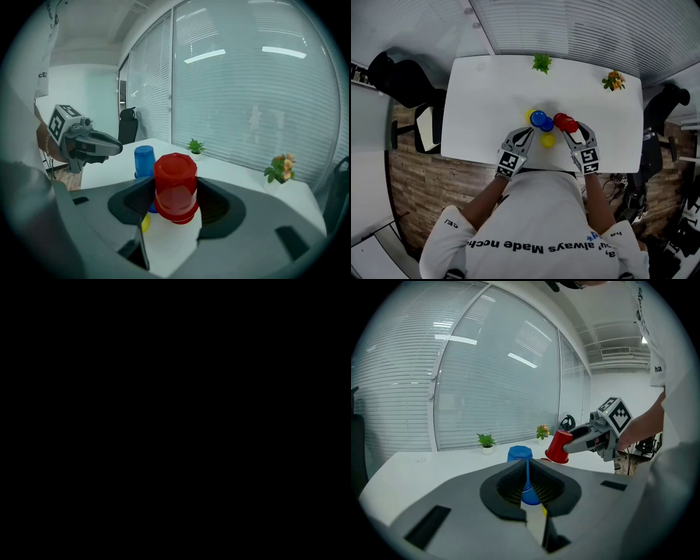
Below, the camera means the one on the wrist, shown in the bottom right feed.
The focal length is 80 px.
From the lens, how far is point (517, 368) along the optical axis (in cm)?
54.5

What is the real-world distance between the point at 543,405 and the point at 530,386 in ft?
0.76

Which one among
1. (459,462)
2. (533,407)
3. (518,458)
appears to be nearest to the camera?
(518,458)

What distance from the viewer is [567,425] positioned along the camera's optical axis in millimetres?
945

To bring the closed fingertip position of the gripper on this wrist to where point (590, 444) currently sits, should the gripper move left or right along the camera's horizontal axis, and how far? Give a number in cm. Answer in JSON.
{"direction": "right", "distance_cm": 13.6}

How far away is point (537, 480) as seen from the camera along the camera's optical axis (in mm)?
81

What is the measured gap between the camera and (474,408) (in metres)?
0.42

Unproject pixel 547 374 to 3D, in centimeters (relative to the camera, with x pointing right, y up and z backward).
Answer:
(21.3, 46.4, -75.4)

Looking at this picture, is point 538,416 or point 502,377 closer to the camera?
point 502,377

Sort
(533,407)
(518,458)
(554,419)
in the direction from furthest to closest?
(554,419) > (533,407) > (518,458)

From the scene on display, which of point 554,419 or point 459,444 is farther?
point 554,419

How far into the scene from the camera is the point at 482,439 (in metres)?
0.36

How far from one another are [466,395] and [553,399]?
80.1cm

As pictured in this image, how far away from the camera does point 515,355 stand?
51.8cm

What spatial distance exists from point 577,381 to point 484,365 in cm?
156.7

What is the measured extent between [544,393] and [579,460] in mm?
622

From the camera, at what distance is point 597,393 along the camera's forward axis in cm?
220.7

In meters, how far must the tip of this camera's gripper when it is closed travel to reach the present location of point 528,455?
0.03

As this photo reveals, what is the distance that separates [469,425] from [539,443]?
46.4 centimetres

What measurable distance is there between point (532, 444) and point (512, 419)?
22.6 cm

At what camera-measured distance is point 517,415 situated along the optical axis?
1.969 feet

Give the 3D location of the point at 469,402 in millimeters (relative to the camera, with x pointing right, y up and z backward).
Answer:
(-307, 93, -393)

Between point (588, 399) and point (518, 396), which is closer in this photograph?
point (518, 396)

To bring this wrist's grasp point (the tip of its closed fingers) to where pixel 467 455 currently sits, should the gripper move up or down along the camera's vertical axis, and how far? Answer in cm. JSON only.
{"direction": "down", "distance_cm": 12.2}

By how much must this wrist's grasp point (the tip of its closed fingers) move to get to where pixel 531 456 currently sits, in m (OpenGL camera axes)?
(0.002, -0.014, -0.034)

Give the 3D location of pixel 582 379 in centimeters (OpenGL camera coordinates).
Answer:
(126.8, 89.7, -152.7)

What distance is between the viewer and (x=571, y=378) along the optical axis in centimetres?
112.0
